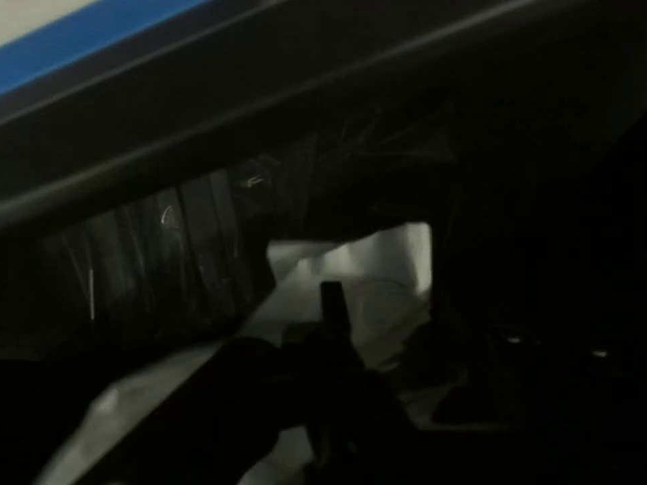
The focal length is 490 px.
By my estimate, the spot at (122,305) is 430 mm from the camera.
Looking at the spot at (441,188) and the spot at (117,195), the camera sits closer to the spot at (117,195).
Measured point to point, the spot at (209,285) and the spot at (82,63) are 410 mm apart.
